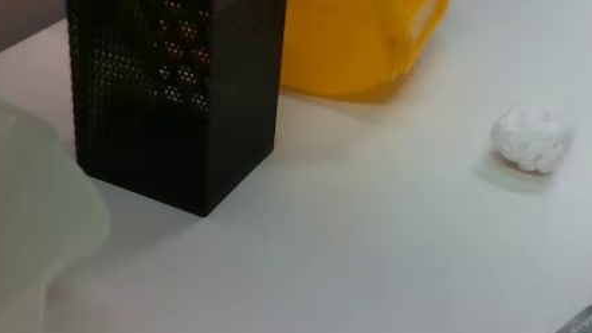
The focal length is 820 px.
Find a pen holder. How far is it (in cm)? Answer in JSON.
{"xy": [177, 0], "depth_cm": 31.9}
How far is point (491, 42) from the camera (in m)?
0.58
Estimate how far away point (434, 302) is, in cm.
34.1
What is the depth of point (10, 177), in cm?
33.0
